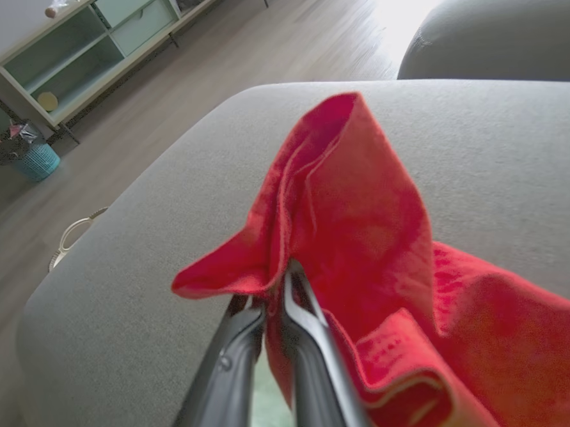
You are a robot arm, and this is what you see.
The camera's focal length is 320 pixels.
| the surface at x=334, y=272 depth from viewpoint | 0.11 m. |
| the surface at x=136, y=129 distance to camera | 1.56 m. |
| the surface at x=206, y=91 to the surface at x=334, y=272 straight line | 1.59 m. |
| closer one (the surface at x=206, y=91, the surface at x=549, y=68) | The surface at x=549, y=68. |
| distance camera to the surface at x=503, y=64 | 0.41 m. |
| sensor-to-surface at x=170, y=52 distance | 2.21 m. |
